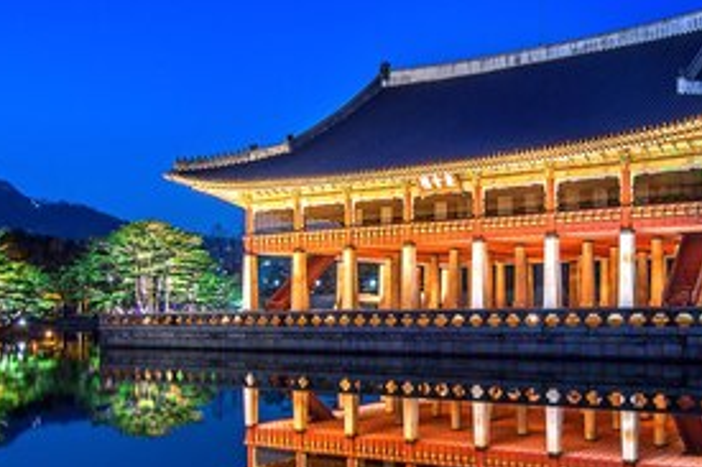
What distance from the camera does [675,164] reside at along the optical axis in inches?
956

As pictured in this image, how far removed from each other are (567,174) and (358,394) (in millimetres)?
11509

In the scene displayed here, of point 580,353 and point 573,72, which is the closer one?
point 580,353

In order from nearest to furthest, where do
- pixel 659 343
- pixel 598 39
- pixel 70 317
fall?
pixel 659 343 → pixel 598 39 → pixel 70 317

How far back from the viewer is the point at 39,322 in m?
61.5

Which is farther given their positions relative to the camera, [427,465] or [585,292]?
[585,292]

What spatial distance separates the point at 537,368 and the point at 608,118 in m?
8.56

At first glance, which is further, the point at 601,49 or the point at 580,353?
the point at 601,49

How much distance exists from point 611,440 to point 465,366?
14.5 meters

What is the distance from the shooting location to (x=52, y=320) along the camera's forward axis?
205 ft

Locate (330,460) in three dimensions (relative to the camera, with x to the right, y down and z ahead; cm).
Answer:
(-25, 286, 1082)

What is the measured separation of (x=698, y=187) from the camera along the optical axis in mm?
24210

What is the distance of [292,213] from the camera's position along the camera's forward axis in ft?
112

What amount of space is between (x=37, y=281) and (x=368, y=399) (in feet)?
141

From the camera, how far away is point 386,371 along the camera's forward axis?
82.1ft

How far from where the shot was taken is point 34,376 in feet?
82.2

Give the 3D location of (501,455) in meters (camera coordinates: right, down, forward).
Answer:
(1.84, 2.74, 10.30)

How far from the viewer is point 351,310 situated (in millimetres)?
29910

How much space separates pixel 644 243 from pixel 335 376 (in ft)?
43.0

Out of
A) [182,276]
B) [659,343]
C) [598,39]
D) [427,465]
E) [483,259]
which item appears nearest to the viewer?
[427,465]

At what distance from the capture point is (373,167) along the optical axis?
101 ft

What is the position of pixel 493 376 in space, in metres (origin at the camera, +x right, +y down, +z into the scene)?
(3.76, 3.78, 22.31)

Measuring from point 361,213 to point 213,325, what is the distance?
7527 millimetres
